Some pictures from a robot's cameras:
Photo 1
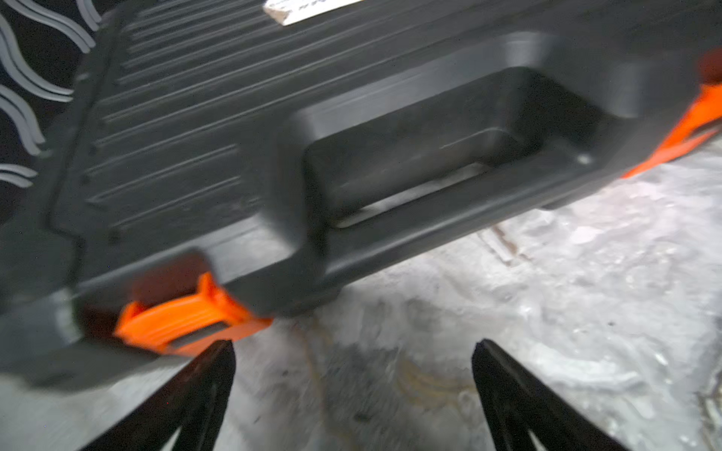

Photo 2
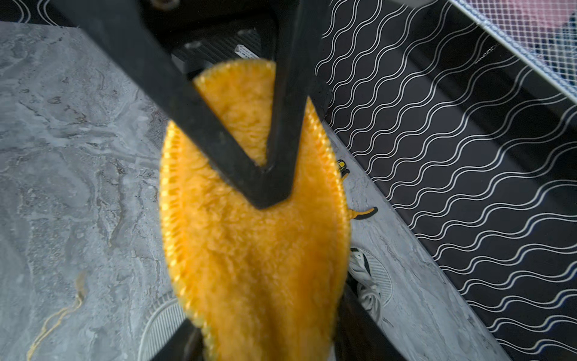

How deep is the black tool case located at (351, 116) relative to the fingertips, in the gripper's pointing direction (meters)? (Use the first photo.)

~0.050m

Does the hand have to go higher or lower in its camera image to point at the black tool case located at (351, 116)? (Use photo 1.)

up

